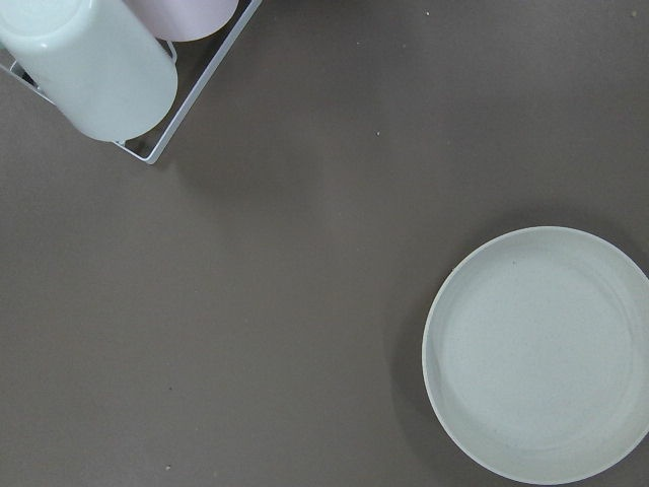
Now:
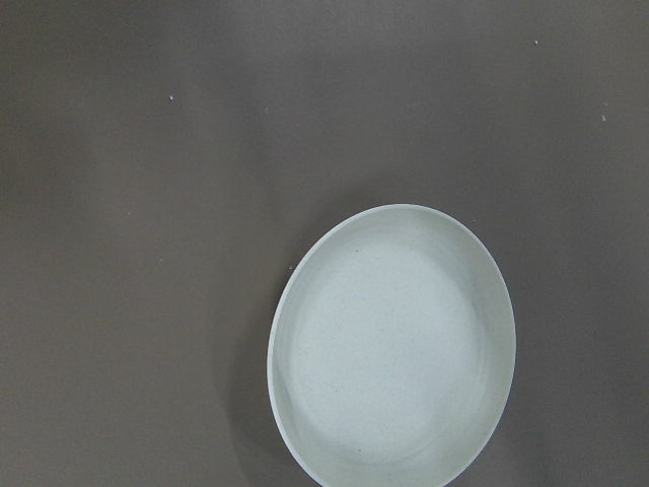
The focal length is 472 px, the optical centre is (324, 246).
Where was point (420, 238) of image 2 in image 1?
[578, 259]
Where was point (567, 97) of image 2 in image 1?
out of view
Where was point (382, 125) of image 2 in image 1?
[553, 156]
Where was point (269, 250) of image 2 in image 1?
[437, 252]
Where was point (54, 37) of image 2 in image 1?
[307, 93]
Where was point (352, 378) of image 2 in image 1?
[496, 369]
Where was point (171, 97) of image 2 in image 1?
[378, 133]
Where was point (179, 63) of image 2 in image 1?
[387, 108]
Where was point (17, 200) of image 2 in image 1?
[274, 199]
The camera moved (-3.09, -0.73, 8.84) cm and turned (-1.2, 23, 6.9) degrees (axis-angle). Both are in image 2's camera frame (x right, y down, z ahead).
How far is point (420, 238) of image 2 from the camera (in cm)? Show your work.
In image 1: (578, 259)
Lens distortion: small
With the camera's turn undone = (578, 259) rotated by (1.2, -23, -6.9) degrees = (367, 232)
Parallax in x = 367 - 420 = -53 px
Pixels from centre = 367 - 324 = 43 px
Depth = (focal length × move right - pixels from centre × move ahead) / parallax = (472 × (-3.09) - 43 × 8.84) / (-53) = (-1458.48 - 380.12) / (-53) = -1838.6 / (-53) = 34.7 cm
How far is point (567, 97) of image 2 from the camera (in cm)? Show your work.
In image 1: out of view, so can't triangulate
Estimated depth ≈ 44.2 cm
